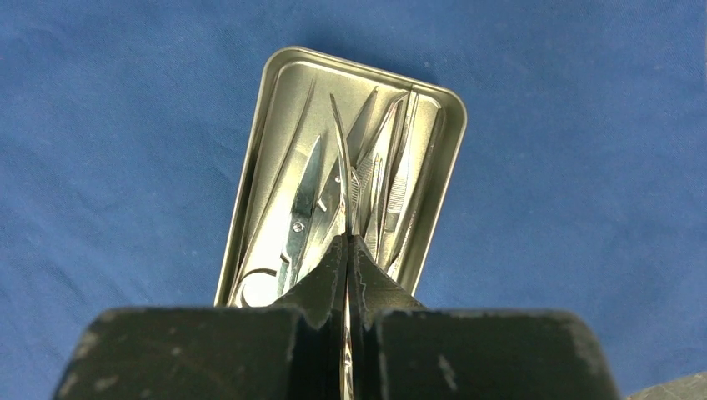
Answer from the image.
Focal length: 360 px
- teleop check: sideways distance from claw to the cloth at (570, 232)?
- 12 centimeters right
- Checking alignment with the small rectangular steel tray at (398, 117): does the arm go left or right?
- Right
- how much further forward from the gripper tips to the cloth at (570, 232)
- 3 centimeters
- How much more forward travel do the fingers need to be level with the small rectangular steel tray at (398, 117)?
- 6 centimeters
